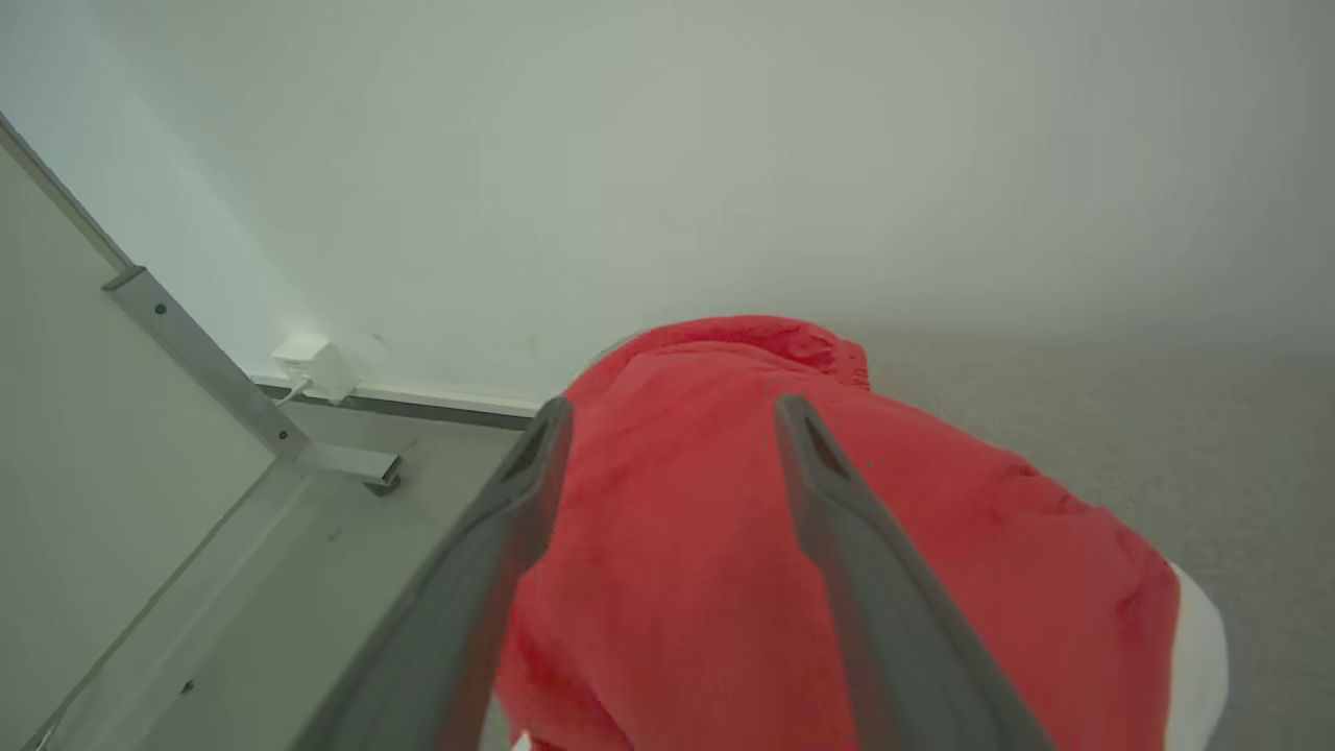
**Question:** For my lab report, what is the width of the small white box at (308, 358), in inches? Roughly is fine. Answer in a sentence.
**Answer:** The small white box at (308, 358) has a width of 5 in.

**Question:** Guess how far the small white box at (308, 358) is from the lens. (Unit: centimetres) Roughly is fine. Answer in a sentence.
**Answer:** Looking through the camera, the small white box at (308, 358) is about 73 cm away.

